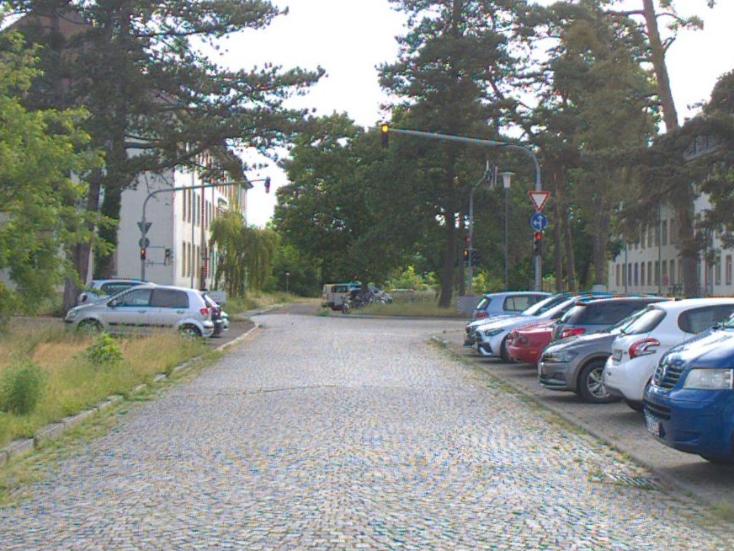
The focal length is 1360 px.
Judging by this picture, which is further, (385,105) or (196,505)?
(385,105)

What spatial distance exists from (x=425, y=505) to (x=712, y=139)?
90.9 ft

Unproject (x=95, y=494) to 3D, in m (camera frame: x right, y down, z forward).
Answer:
(-2.08, 1.60, 10.40)

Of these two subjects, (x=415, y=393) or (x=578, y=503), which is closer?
(x=578, y=503)

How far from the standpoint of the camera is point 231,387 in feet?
69.3

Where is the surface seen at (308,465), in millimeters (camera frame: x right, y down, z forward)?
(-509, 1570, 11790)

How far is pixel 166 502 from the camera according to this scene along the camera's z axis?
9886 mm

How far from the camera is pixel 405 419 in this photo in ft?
53.1

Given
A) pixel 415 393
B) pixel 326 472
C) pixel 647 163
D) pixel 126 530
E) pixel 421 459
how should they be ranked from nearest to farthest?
pixel 126 530 < pixel 326 472 < pixel 421 459 < pixel 415 393 < pixel 647 163

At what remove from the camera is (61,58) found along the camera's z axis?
49276mm

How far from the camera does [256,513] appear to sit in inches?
364

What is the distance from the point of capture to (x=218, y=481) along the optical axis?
35.7ft

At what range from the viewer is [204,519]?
30.0ft

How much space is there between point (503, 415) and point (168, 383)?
7.30 m

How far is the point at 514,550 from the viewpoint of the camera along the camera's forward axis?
825 centimetres

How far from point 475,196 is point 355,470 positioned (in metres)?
64.3

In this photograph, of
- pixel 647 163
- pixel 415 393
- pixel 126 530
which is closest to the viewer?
pixel 126 530

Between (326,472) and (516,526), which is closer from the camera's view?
(516,526)

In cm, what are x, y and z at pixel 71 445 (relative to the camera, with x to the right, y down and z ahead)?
(-306, 167, 1407)

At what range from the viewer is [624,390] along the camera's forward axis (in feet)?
56.3

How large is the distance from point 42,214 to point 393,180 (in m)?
45.5

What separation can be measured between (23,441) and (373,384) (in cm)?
910

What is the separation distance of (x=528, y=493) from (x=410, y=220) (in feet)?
215
